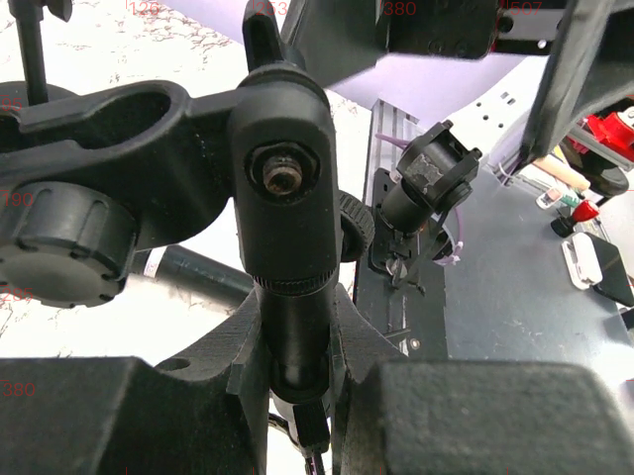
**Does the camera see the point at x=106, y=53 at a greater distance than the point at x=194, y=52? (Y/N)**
N.

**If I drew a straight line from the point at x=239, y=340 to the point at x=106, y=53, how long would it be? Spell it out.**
Twenty-two inches.

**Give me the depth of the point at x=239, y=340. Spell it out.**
Four inches.

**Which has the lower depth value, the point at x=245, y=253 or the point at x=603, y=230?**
The point at x=245, y=253.

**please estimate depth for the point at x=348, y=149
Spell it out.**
Twenty-four inches.

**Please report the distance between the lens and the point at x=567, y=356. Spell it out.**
Twenty-one inches.

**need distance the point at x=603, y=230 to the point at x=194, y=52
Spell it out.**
Thirty-six inches.

